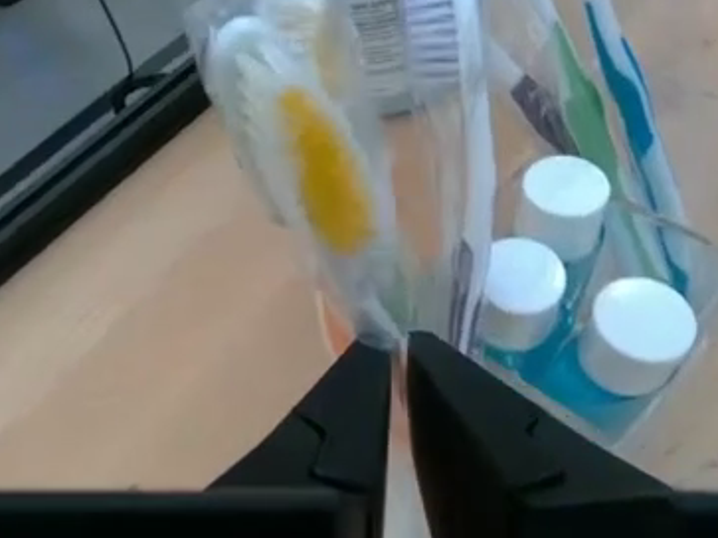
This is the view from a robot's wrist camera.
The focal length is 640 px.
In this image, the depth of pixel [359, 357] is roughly 3.7 inches.
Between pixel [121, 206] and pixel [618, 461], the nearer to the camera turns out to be pixel [618, 461].
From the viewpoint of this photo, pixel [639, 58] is 13.2 inches away.
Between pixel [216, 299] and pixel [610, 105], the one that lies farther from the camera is pixel [216, 299].
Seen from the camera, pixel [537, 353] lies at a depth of 6.6 inches.
